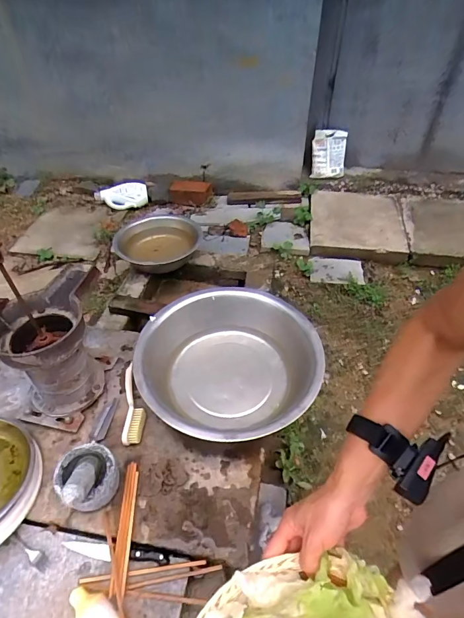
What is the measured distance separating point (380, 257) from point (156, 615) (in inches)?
74.91

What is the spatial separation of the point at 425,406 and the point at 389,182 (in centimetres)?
243.2

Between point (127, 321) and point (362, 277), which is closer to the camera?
point (127, 321)

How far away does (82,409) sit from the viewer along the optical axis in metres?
0.924

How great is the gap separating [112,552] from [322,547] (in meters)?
0.519

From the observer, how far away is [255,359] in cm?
104.0

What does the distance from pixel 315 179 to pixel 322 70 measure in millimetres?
684

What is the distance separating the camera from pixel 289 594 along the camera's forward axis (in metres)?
0.411

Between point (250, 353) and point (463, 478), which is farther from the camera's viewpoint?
point (250, 353)

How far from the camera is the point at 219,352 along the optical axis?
105.6 centimetres

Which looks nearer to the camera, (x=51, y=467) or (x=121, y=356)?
(x=51, y=467)

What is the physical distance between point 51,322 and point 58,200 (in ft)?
6.337

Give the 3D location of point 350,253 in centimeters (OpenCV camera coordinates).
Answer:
(66.5, -31.3, 213.5)

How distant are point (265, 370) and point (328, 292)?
1.062 metres

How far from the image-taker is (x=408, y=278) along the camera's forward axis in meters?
2.014

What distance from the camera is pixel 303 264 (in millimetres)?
2073

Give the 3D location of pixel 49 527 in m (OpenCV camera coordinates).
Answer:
(-0.375, 0.449, 0.780)

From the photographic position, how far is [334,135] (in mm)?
2454

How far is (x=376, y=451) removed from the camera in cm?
41.8

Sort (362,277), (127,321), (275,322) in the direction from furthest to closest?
(362,277) → (127,321) → (275,322)

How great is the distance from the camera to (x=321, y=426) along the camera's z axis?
1.462 meters

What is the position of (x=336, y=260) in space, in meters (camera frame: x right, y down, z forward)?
(0.571, -0.266, 2.087)

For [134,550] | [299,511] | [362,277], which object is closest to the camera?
[299,511]
